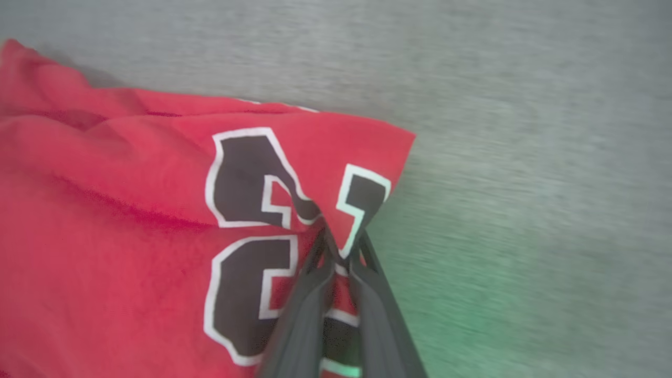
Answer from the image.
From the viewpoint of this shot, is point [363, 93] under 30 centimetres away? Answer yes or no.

Yes

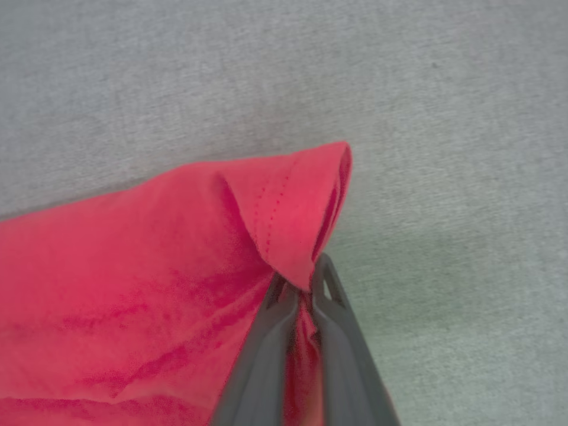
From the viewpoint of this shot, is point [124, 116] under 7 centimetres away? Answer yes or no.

No

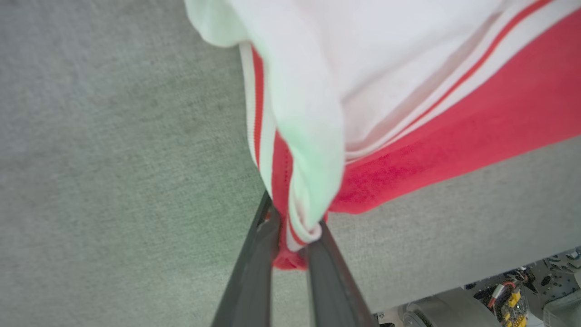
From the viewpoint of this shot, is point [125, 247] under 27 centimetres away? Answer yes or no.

Yes

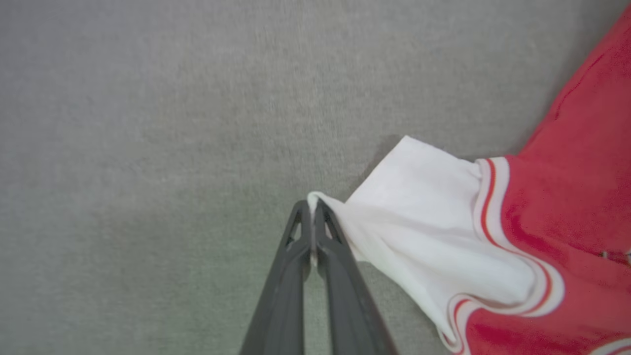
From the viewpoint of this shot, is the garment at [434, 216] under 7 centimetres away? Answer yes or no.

No

